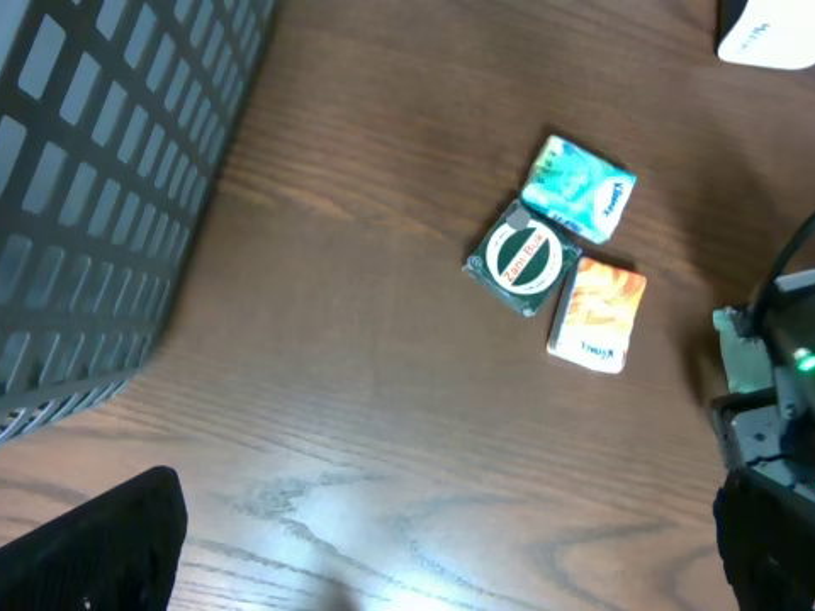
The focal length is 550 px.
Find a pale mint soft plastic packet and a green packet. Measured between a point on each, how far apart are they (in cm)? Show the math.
Pale mint soft plastic packet: pixel (579, 189), depth ≈ 40.1 cm
Green packet: pixel (522, 260), depth ≈ 40.0 cm
Gap across the image ≈ 6.7 cm
Depth gap = 40.1 - 40.0 = 0.1 cm
Straight-line distance = √(gap across the image² + depth gap²) = √(6.7² + 0.1²) = 6.7 cm
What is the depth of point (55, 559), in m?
0.066
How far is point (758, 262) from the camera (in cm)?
44.3
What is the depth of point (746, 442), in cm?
30.9
